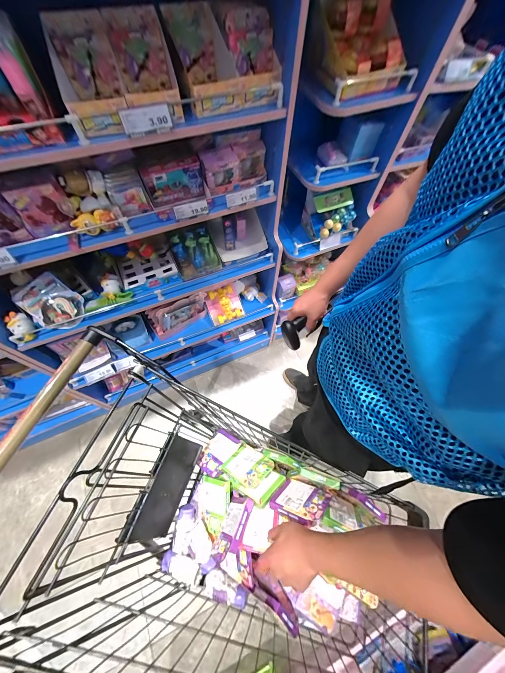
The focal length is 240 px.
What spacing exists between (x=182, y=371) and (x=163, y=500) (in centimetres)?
62.7

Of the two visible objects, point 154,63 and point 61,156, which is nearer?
point 61,156

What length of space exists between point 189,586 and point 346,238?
3.947 feet

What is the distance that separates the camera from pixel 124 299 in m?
0.77

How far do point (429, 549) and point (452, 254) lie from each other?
0.32 metres

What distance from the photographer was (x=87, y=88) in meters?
0.51

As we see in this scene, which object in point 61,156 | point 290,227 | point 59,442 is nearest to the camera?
point 61,156

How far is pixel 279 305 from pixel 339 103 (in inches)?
26.91

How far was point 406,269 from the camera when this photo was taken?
21.6 cm

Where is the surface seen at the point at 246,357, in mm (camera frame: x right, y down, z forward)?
(-33, 117, 1362)

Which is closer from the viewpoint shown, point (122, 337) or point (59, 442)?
point (122, 337)

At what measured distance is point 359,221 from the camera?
0.93 metres

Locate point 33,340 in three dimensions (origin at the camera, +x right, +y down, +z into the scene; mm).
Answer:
(-643, 12, 700)

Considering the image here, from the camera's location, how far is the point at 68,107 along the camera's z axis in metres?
0.41

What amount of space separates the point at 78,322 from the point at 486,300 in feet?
2.91

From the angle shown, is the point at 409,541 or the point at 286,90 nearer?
the point at 409,541

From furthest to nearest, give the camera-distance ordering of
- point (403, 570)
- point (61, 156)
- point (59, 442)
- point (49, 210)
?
point (59, 442) → point (49, 210) → point (61, 156) → point (403, 570)

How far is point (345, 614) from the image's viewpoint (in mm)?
547

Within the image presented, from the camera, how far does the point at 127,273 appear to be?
799 millimetres

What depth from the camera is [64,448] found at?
3.668ft

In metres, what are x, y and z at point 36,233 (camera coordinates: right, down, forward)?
(-0.531, -0.254, 0.586)

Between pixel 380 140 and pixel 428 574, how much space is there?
1.01 m

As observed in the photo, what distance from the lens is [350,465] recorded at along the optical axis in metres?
0.46
